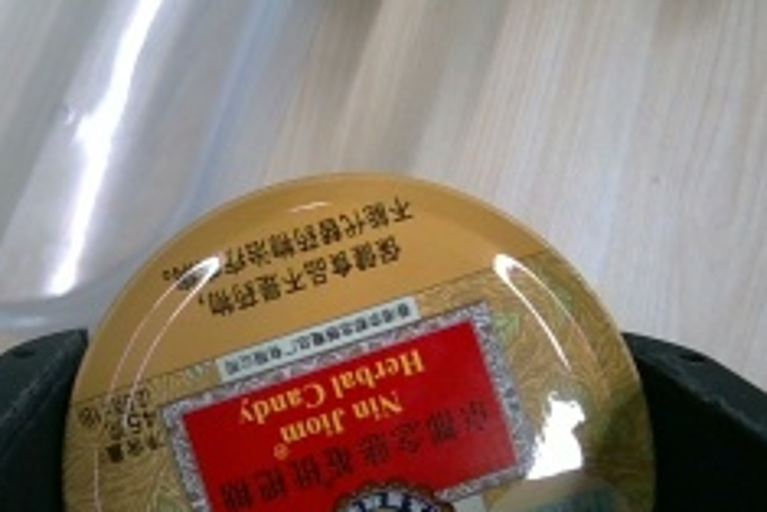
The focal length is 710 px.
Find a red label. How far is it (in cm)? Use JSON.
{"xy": [393, 415], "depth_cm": 8.0}
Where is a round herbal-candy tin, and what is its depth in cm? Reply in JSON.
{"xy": [357, 461], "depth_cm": 7.9}
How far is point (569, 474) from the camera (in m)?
0.081
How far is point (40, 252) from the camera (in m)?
0.229
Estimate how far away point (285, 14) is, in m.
0.248
